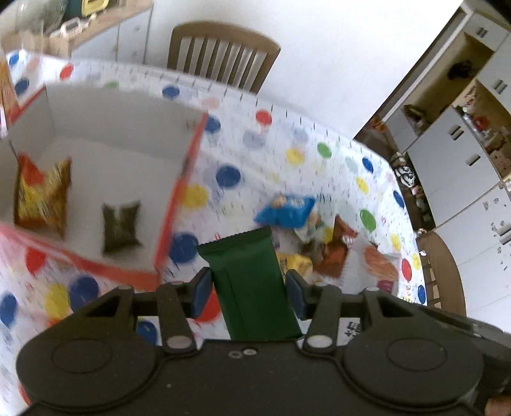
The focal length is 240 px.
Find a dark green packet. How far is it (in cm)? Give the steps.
Position in the image: (243, 263)
Opposite edges: (219, 300), (282, 281)
Size in the image = sqrt((282 - 219)**2 + (300 - 281)**2) = 66 px
Real size ~ 4.2 cm
Depth = focal length * real size / size in the image = 240 * 4.2 / 66 = 15.3 cm
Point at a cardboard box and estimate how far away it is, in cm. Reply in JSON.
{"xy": [132, 146], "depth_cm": 32.5}
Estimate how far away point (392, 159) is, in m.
2.178
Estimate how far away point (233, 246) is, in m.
0.152
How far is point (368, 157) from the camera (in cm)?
57.1
